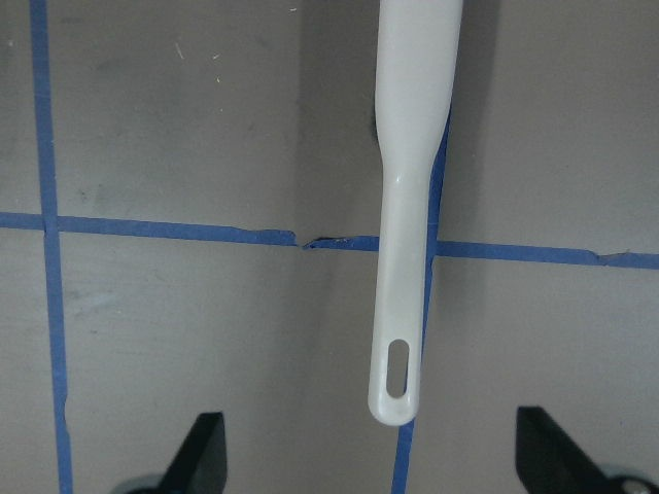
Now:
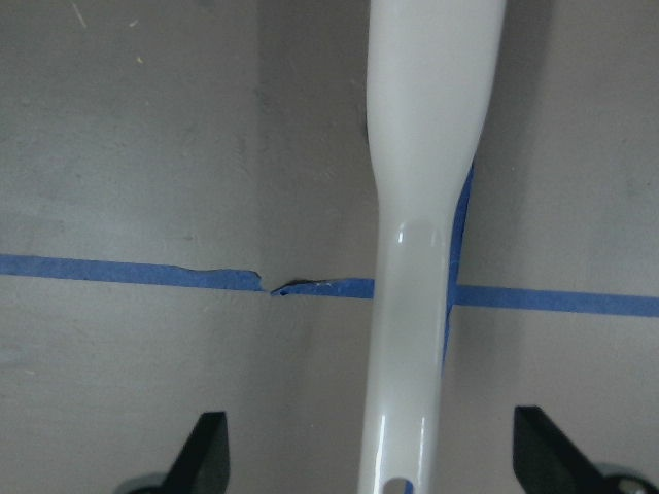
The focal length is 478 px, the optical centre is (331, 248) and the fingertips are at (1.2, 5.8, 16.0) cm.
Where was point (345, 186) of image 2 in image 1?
[357, 168]
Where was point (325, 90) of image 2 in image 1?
[344, 101]
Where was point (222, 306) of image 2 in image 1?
[267, 257]
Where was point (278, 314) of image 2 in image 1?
[308, 263]
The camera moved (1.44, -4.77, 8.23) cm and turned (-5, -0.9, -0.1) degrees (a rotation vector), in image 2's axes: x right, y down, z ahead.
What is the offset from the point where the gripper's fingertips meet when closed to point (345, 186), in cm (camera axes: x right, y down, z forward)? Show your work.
In image 1: (357, 168)
Lens distortion: small
With the camera's turn undone = (357, 168) rotated by (5, 0.9, 0.1) degrees = (365, 124)
Shift in y = 124 - 186 = -62 px
Pixels from centre = 124 - 248 = -124 px
Depth = (focal length * move down - pixels from centre * move ahead) / shift = (478 * (-4.77) - (-124) * 8.23) / (-62) = (-2280.06 - (-1020.52)) / (-62) = -1259.54 / (-62) = 20.3 cm
Right of the camera = (x - centre x) * depth / focal length = (345 - 331) * 20.3 / 478 = 0.6 cm
Down from the camera = (y - centre y) * depth / focal length = (186 - 248) * 20.3 / 478 = -2.6 cm
From the fingertips = (right, down, depth) - fingertips = (0.6, -2.6, 20.3) - (1.2, 5.8, 16.0) = (-0.6, -8.4, 4.3) cm
Between the fingers? no
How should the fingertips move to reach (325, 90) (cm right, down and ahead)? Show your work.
In image 1: (344, 101)
Lens distortion: small
With the camera's turn undone = (344, 101) rotated by (5, 0.9, 0.1) degrees = (352, 54)
Shift in y = 54 - 90 = -36 px
Pixels from centre = 54 - 248 = -194 px
Depth = (focal length * move down - pixels from centre * move ahead) / shift = (478 * (-4.77) - (-194) * 8.23) / (-36) = (-2280.06 - (-1596.62)) / (-36) = -683.44 / (-36) = 19.0 cm
Right of the camera = (x - centre x) * depth / focal length = (325 - 331) * 19.0 / 478 = -0.2 cm
Down from the camera = (y - centre y) * depth / focal length = (90 - 248) * 19.0 / 478 = -6.3 cm
From the fingertips = (right, down, depth) - fingertips = (-0.2, -6.3, 19.0) - (1.2, 5.8, 16.0) = (-1.4, -12.1, 3.0) cm
Between the fingers? no
